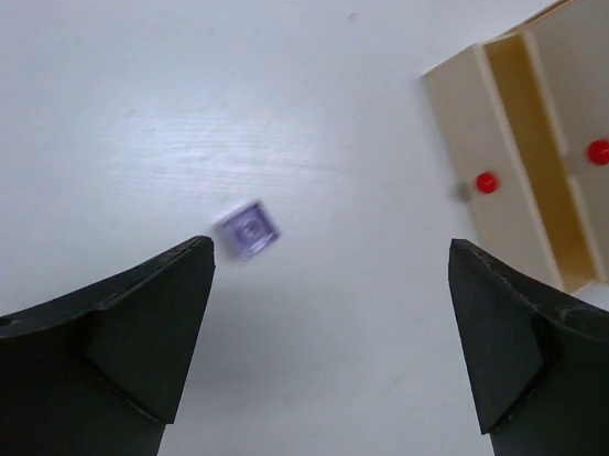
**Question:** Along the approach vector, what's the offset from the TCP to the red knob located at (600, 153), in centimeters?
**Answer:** approx. 14.9 centimeters

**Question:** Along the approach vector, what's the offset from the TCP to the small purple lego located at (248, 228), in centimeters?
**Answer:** approx. 9.3 centimeters

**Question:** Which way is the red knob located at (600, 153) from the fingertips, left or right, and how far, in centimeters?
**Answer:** right: 19.6 centimeters

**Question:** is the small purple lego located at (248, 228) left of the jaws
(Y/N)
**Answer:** Y

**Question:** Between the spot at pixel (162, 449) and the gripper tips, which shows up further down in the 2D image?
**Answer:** the spot at pixel (162, 449)

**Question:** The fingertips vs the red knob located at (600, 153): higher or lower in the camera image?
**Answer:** lower

